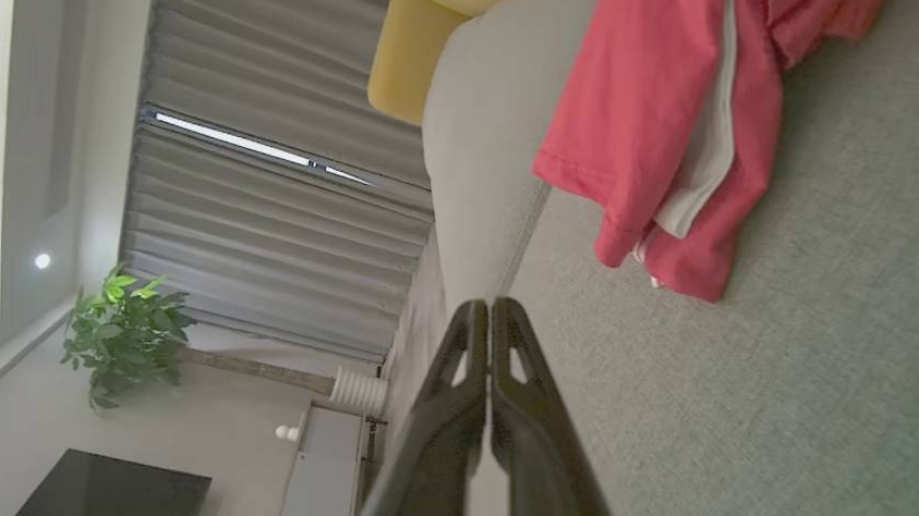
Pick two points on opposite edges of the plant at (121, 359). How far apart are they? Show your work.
True span ≈ 70.9 cm
Endpoints: (110, 407), (139, 289)
Span in pixels = √((139 − 110)² + (407 − 289)²) = 122 px
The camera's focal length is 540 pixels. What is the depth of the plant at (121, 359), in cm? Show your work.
Depth = focal length × true span / span in pixels = 540 × 70.9 / 122 = 313.8 cm
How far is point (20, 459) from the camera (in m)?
2.554
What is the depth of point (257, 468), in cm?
302.6
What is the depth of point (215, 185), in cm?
366.7
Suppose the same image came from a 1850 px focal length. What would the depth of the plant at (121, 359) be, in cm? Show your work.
Depth = focal length × true span / span in pixels = 1850 × 70.9 / 122 = 1075.1 cm
